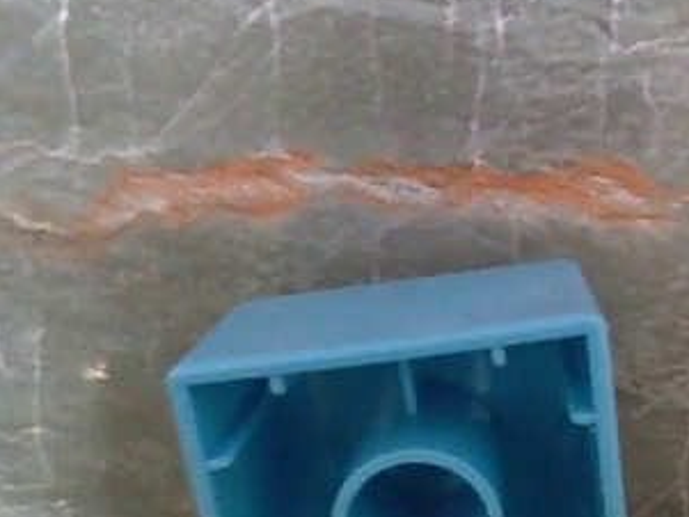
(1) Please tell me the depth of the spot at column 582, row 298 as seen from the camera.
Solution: About 0.067 m.
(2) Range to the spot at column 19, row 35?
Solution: About 0.087 m.
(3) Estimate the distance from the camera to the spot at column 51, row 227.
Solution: About 0.091 m.
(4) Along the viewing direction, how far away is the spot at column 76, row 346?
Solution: About 0.093 m.
